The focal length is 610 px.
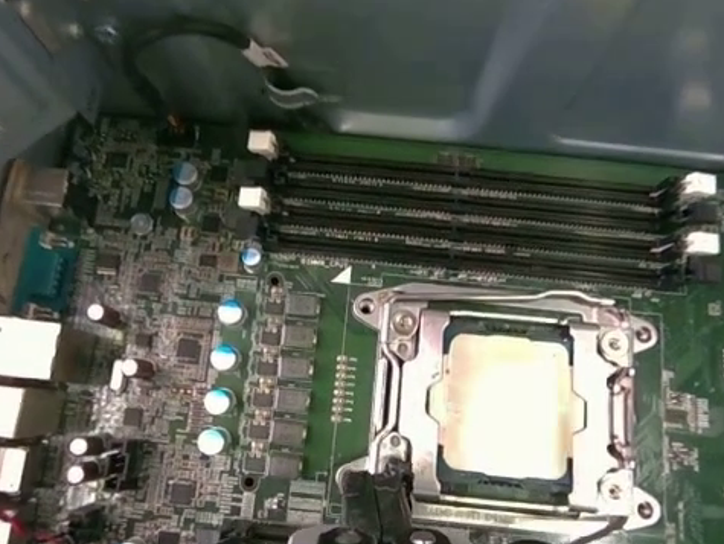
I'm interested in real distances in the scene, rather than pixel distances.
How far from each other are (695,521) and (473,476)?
7.4 cm

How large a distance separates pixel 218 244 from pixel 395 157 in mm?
71

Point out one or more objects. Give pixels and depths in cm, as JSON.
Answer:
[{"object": "cpu", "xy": [506, 406], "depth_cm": 19.5}]

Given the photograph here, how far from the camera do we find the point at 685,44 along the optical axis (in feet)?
0.526

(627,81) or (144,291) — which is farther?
(144,291)

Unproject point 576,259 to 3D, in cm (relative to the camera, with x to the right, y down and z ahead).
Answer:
(7.5, -0.4, 21.3)

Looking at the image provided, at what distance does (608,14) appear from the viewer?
0.152 meters

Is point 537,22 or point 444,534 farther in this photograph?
point 537,22

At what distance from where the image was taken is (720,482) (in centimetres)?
20.1

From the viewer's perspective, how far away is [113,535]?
7.45 inches

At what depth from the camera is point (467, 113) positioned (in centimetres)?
20.7

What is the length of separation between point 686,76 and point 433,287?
0.098 meters

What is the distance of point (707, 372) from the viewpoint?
0.209 m

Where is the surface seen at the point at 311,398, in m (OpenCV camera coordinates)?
(-0.017, 0.042, 0.201)

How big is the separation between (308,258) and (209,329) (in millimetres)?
42

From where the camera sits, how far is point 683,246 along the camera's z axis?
203mm

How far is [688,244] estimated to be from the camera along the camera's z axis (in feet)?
0.661

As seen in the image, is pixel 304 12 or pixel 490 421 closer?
pixel 304 12
